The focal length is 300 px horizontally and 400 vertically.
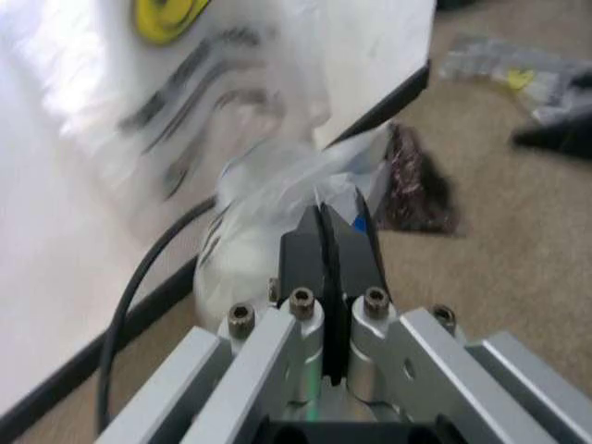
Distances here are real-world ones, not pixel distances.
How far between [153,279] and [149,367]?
0.112 meters

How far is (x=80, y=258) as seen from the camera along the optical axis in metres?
0.409

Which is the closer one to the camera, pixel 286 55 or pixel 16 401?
pixel 286 55

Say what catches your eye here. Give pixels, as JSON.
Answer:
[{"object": "film", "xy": [277, 185]}]

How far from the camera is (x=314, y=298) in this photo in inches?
3.58

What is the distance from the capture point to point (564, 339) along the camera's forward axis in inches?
16.81

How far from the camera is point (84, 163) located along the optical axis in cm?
31.6

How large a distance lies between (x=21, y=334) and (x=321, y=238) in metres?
0.501

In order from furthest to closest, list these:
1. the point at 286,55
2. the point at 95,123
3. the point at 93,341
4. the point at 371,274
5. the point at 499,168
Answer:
1. the point at 499,168
2. the point at 93,341
3. the point at 286,55
4. the point at 95,123
5. the point at 371,274

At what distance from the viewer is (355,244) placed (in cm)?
10.9

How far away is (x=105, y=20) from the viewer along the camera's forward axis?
269 mm

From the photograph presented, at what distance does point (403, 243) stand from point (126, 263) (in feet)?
1.518

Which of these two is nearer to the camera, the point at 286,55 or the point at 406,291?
the point at 286,55

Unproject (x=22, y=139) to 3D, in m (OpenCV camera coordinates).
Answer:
(-0.286, -0.065, 0.312)

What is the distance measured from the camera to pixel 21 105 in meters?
0.299

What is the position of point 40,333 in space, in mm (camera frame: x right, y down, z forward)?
(-366, 120, 426)

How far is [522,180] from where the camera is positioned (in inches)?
21.95

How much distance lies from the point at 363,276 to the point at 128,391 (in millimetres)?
532
